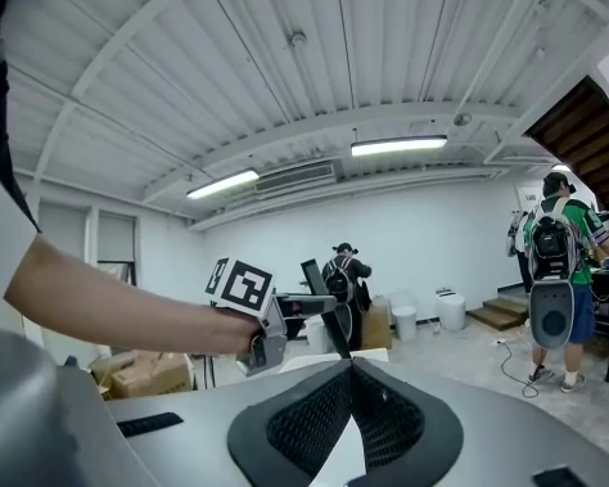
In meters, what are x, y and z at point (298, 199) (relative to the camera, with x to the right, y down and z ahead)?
(-0.105, -0.720, 3.254)

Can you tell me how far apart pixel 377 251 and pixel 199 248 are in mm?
3702

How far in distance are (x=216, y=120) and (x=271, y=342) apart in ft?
8.078

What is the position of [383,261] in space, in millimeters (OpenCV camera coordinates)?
(1312, 290, 3050)

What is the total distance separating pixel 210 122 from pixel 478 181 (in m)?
4.282

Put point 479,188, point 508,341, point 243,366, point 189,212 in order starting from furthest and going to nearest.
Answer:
point 189,212 > point 479,188 > point 508,341 > point 243,366

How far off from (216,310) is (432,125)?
293.9 cm

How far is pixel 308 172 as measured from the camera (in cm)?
283.5

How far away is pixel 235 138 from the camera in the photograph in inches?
91.41

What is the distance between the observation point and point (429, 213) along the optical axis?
2.900 meters

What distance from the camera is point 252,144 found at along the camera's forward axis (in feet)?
7.339

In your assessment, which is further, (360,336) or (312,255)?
(312,255)

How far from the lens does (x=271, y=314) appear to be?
0.794ft

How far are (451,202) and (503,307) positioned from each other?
2.018 m

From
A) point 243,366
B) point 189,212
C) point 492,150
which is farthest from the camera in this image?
point 189,212

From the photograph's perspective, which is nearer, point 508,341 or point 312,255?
point 508,341

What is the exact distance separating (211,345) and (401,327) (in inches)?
112.04

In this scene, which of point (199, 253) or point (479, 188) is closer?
point (479, 188)

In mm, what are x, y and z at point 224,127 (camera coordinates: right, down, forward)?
(-962, -1317, 2125)

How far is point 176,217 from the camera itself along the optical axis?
3.884 m

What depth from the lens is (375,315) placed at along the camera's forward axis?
226.2 cm

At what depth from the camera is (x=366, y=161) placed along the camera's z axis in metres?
2.972

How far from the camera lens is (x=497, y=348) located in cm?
124.9
